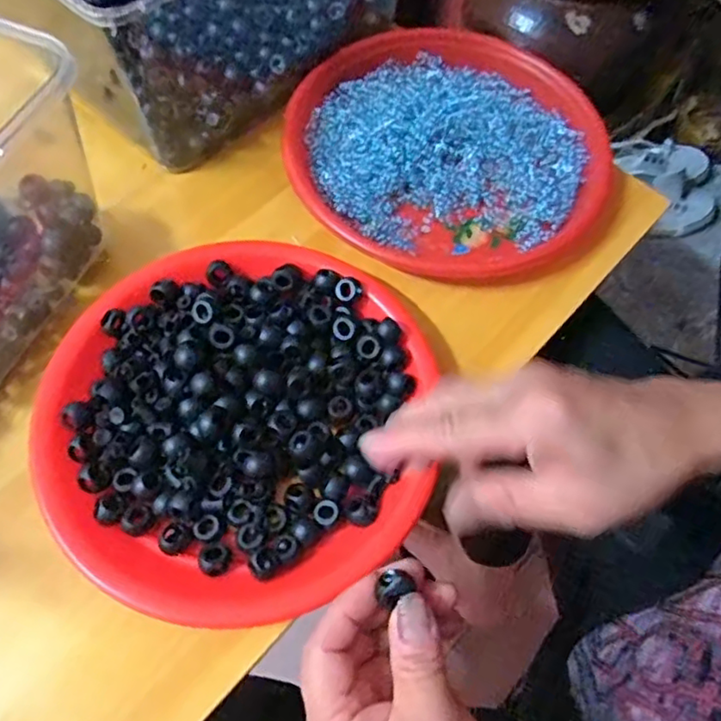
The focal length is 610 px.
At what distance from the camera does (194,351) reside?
1.147 ft

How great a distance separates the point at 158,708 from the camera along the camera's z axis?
314mm

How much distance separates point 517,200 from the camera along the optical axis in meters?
0.458

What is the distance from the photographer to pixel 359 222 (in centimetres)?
44.1

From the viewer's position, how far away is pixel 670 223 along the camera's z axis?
1.039 meters

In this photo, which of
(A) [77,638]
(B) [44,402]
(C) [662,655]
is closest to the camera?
(C) [662,655]

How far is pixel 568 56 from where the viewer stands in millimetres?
971

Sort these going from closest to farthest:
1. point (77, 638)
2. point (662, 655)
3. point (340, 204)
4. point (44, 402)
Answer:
point (662, 655)
point (77, 638)
point (44, 402)
point (340, 204)

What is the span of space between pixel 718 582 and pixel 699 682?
0.040 metres

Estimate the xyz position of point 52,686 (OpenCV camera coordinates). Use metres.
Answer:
(-0.161, 0.171, 0.318)

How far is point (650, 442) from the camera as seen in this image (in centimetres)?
24.4

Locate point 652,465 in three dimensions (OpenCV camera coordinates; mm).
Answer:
(116, 42, 242)

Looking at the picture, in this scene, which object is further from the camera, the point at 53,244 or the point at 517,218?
the point at 517,218

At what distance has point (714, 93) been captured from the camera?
40.77 inches

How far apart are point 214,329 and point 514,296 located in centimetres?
20.9

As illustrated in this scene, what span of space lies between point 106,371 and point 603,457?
28.4cm

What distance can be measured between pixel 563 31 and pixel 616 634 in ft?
3.030

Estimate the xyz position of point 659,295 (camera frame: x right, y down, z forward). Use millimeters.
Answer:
(476, -103, 967)

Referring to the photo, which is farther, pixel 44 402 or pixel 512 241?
pixel 512 241

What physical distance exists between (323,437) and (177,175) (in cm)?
23.9

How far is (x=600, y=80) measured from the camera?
1066 mm

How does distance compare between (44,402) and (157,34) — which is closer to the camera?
(44,402)

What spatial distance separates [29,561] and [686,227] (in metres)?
1.073
